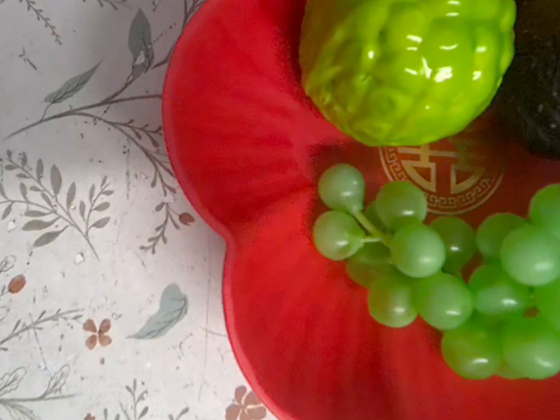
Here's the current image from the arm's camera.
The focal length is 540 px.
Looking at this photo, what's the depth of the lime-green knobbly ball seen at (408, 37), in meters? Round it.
0.18 m
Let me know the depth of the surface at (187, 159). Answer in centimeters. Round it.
18 cm
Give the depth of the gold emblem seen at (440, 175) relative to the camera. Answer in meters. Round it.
0.26 m
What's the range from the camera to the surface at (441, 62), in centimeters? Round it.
19 cm
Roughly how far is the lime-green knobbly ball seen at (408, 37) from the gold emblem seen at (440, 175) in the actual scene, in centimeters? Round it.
9 cm
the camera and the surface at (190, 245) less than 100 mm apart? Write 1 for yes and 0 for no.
0
